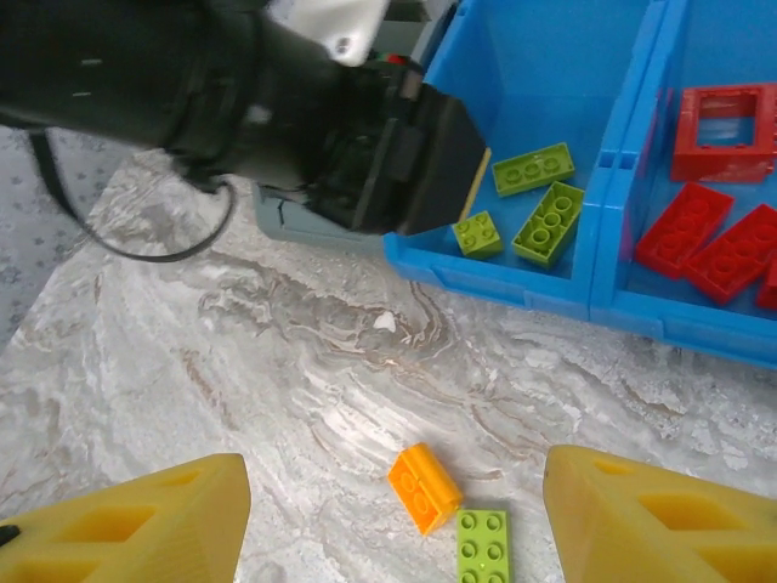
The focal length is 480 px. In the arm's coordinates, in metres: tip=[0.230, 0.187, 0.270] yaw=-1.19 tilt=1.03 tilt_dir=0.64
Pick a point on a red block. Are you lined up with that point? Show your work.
Red block: pixel (732, 261)
Spot straight below the gripper: (552, 536)
Offset right in the picture: about 0.142 m
Offset up in the picture: about 0.149 m
Picture right, in the arm's axes = (cos(yaw), sin(yaw)) = (cos(-1.19), sin(-1.19)) = (0.372, -0.928)
Picture up, in the arm's axes = (-sin(yaw), cos(yaw)) = (0.928, 0.372)
Move = offset right * picture right + offset up * picture up = 0.142 * (0.372, -0.928) + 0.149 * (0.928, 0.372) = (0.191, -0.076) m
Goal = tip + move = (0.230, 0.187) + (0.191, -0.076) = (0.421, 0.111) m
Length of the move = sqrt(0.191^2 + (-0.076)^2) = 0.206 m
Lined up (within 0.02 m)? 0.206 >= 0.02, so no
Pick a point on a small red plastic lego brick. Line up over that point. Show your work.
Small red plastic lego brick: pixel (697, 213)
Spot straight below the gripper: (552, 536)
Offset right in the picture: about 0.136 m
Offset up in the picture: about 0.193 m
Picture right, in the arm's axes = (cos(yaw), sin(yaw)) = (cos(-1.19), sin(-1.19)) = (0.372, -0.928)
Picture up, in the arm's axes = (-sin(yaw), cos(yaw)) = (0.928, 0.372)
Move = offset right * picture right + offset up * picture up = 0.136 * (0.372, -0.928) + 0.193 * (0.928, 0.372) = (0.230, -0.054) m
Goal = tip + move = (0.230, 0.187) + (0.230, -0.054) = (0.460, 0.133) m
Length of the move = sqrt(0.230^2 + (-0.054)^2) = 0.236 m
Lined up to begin with (within 0.02 m)? 0.236 >= 0.02, so no
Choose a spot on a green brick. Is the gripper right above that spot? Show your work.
Green brick: pixel (549, 164)
Spot straight below the gripper: (552, 536)
Offset right in the picture: about 0.050 m
Offset up in the picture: about 0.278 m
Picture right, in the arm's axes = (cos(yaw), sin(yaw)) = (cos(-1.19), sin(-1.19)) = (0.372, -0.928)
Picture up, in the arm's axes = (-sin(yaw), cos(yaw)) = (0.928, 0.372)
Move = offset right * picture right + offset up * picture up = 0.050 * (0.372, -0.928) + 0.278 * (0.928, 0.372) = (0.277, 0.057) m
Goal = tip + move = (0.230, 0.187) + (0.277, 0.057) = (0.507, 0.244) m
Length of the move = sqrt(0.277^2 + 0.057^2) = 0.283 m
Lined up (within 0.02 m)? 0.283 >= 0.02, so no
